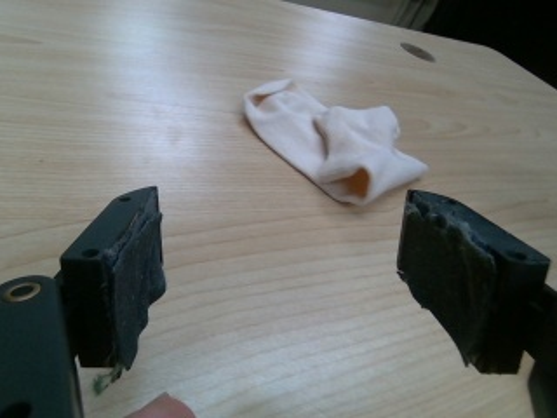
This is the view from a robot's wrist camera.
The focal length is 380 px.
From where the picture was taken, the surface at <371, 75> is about 370mm away.
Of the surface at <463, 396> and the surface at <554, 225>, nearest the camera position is the surface at <463, 396>.
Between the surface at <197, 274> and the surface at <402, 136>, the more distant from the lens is the surface at <402, 136>.
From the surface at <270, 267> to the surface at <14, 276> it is 94mm.
